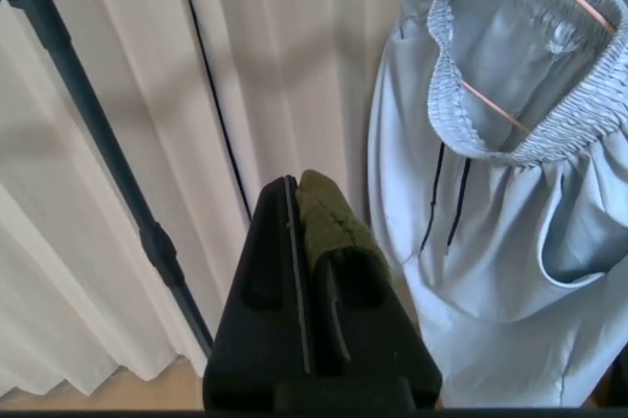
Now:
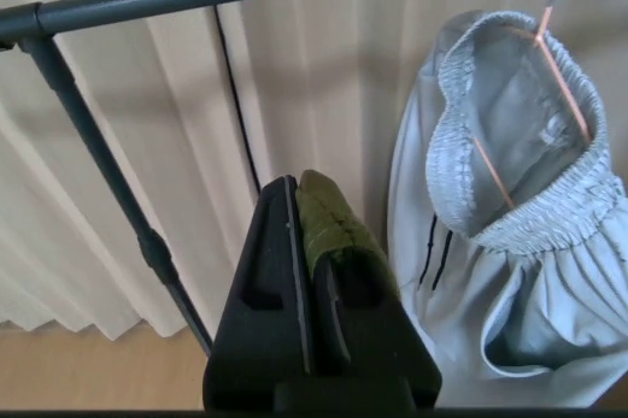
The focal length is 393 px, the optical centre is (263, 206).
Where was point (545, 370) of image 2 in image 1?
[600, 274]
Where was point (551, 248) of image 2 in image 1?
[597, 137]
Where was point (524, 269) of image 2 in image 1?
[565, 174]
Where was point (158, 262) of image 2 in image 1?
[162, 257]
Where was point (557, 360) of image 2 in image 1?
[609, 261]
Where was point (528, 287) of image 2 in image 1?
[571, 193]
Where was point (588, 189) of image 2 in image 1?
[627, 66]
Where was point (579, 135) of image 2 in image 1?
[592, 32]
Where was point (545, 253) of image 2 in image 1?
[590, 145]
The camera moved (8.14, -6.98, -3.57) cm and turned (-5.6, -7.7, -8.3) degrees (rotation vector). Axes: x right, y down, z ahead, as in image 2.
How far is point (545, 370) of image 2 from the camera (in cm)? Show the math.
In image 1: (600, 274)
Lens distortion: too large to triangulate
Depth by eye ≈ 32.6 cm
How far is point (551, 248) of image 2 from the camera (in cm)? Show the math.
In image 1: (597, 137)
Lens distortion: too large to triangulate
Depth by eye ≈ 28.7 cm
